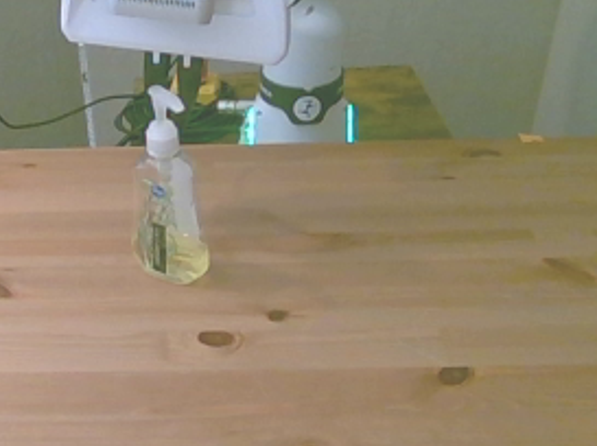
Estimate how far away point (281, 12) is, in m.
0.705
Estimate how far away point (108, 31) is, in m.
0.747
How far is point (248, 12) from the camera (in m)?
0.713
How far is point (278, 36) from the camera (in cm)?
71.3
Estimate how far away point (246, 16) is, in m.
0.713
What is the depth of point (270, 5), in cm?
70.4
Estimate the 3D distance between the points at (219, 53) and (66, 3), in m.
0.139
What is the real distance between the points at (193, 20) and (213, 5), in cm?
2.1
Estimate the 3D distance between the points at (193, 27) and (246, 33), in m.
0.045
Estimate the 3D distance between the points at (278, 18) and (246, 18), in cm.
2.7
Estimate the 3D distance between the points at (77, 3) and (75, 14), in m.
0.010
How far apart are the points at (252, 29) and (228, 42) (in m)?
0.023
